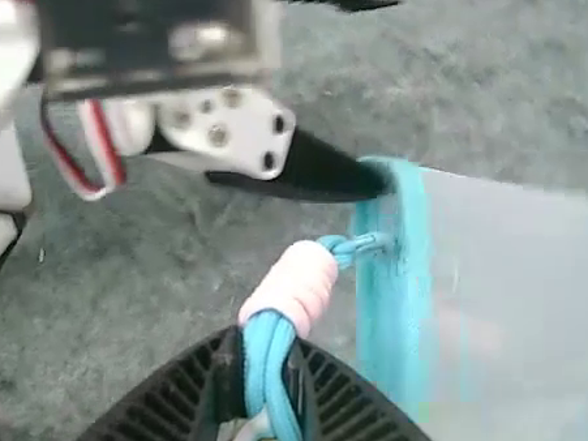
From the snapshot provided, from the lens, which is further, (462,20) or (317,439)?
(462,20)

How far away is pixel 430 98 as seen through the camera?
0.309 metres

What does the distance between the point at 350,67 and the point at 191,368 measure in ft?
0.725

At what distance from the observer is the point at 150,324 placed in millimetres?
280

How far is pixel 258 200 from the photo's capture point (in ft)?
0.958

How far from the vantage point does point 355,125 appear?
11.89 inches

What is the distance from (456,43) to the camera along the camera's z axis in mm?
315

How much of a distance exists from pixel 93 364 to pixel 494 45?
0.262 m

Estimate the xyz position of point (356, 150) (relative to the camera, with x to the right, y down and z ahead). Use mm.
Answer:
(32, -35, 301)

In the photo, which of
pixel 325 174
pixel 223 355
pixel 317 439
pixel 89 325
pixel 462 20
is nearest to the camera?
pixel 317 439

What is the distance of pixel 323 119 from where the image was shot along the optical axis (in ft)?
0.985

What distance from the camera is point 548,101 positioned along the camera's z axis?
0.321m

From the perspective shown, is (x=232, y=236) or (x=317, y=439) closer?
(x=317, y=439)

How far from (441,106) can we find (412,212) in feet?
0.399

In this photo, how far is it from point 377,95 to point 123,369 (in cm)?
18.5

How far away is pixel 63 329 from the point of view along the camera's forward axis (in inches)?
10.81

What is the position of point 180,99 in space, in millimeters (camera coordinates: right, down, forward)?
(-25, -27, 135)

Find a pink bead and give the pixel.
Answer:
[291,285]
